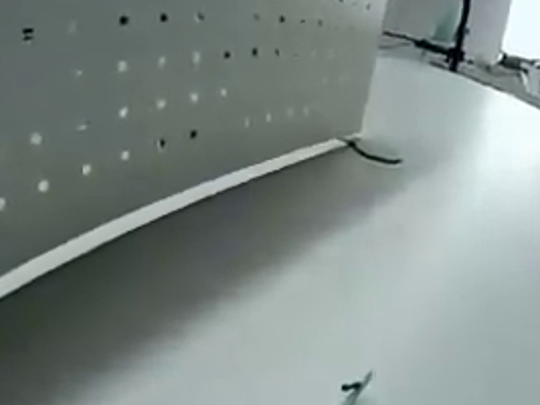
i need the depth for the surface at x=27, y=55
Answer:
16.4 centimetres
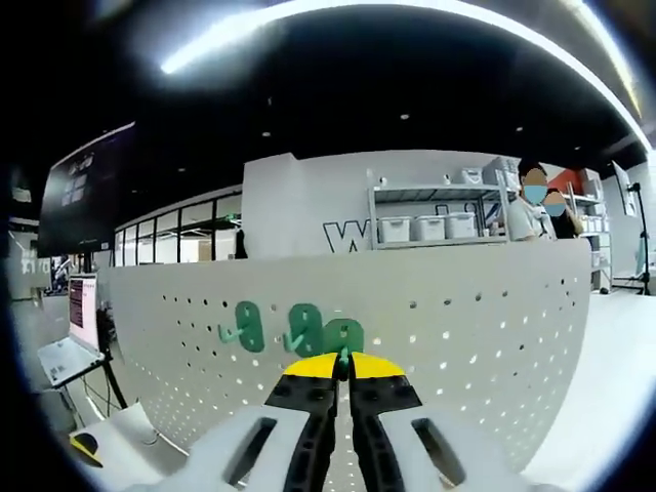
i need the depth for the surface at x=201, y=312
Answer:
17.0 centimetres
